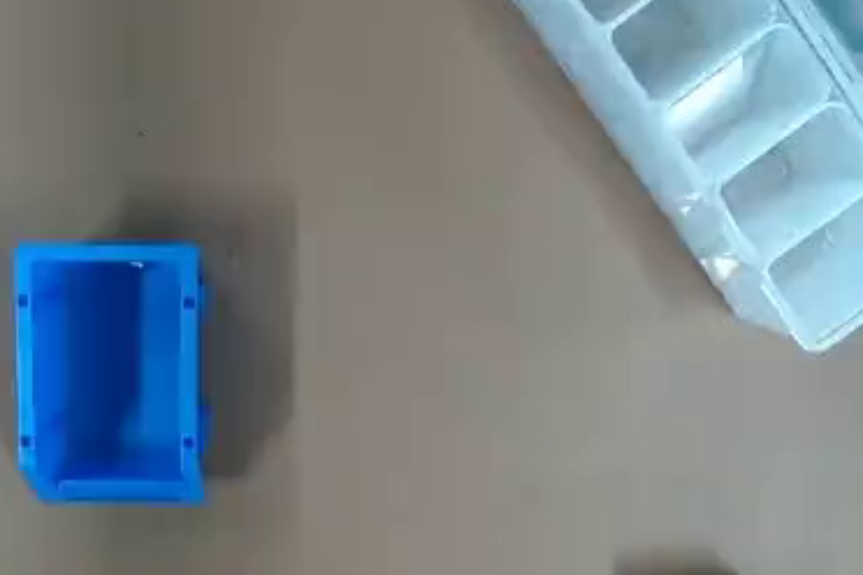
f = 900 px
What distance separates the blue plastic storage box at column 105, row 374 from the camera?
I'd say 25.0in.
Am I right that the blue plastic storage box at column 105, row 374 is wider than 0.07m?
yes
